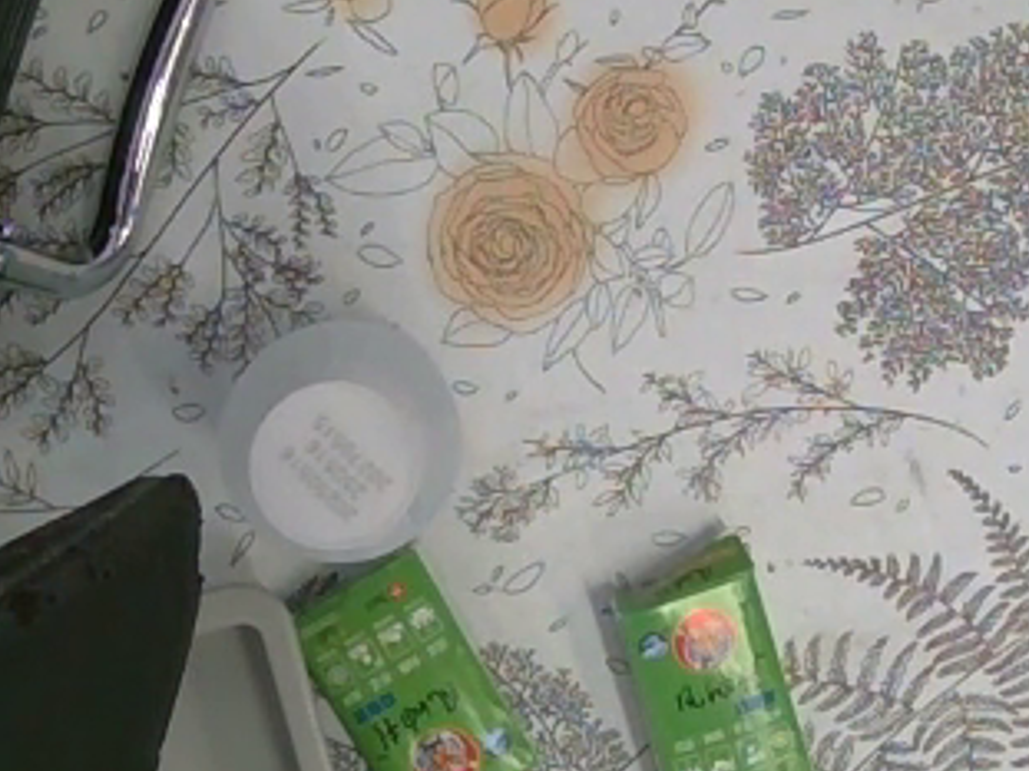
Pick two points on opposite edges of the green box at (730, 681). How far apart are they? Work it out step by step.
Physical size: about 3.4 cm
Edges: (644, 707), (781, 666)
Size in pixels = sqrt((781 - 644)^2 + (707 - 666)^2) = 143 px
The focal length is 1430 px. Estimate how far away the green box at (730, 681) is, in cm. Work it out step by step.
Depth = focal length * physical size / size in pixels = 1430 * 3.4 / 143 = 34.0 cm
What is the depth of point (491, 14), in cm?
33.7
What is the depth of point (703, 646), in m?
0.33
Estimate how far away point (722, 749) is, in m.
0.33
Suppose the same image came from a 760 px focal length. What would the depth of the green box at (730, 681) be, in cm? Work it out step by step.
Depth = focal length * physical size / size in pixels = 760 * 3.4 / 143 = 18.1 cm
